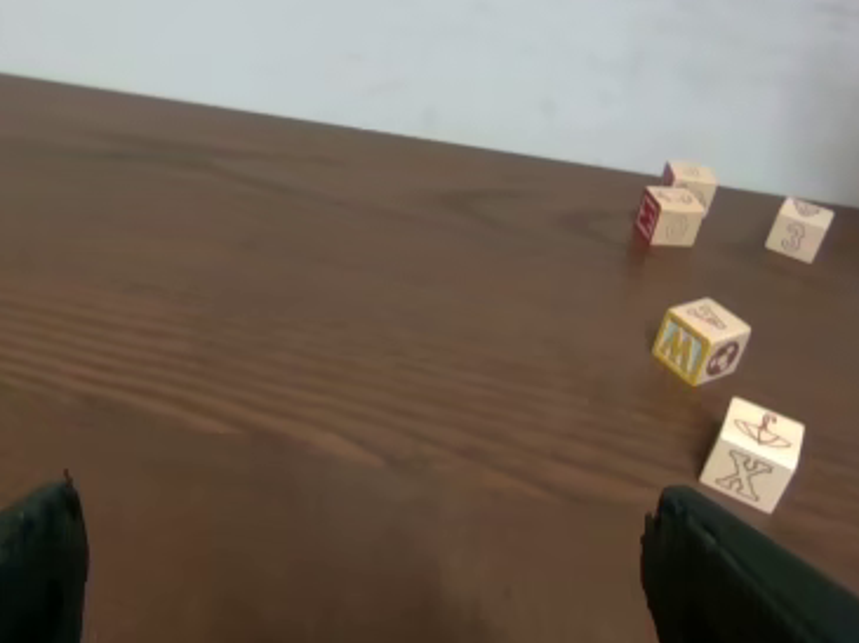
Query: I'm wondering whether the red-sided block at pixel (667, 215) is less wide than 20 millimetres. Return a boolean.
Result: False
Query: Can I get the width of the yellow-faced block at pixel (700, 340)?
Result: About 45 millimetres across.
